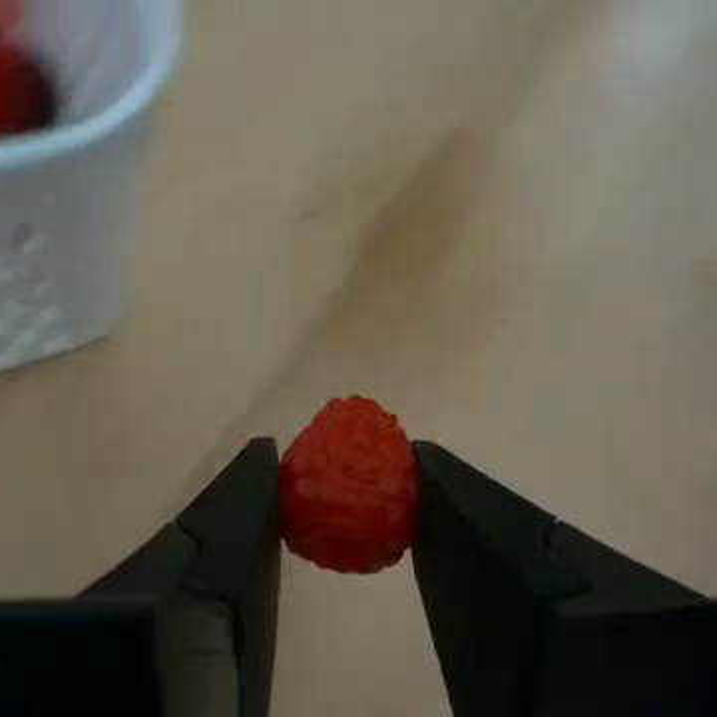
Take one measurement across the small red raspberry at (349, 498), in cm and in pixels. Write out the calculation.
Physical size ≈ 2.7 cm
Edge pixels: (349, 397), (349, 572)
Apparent size = 572 - 397 = 175 px
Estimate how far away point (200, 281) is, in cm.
17.7
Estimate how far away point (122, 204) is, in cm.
10.9
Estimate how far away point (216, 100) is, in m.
0.20
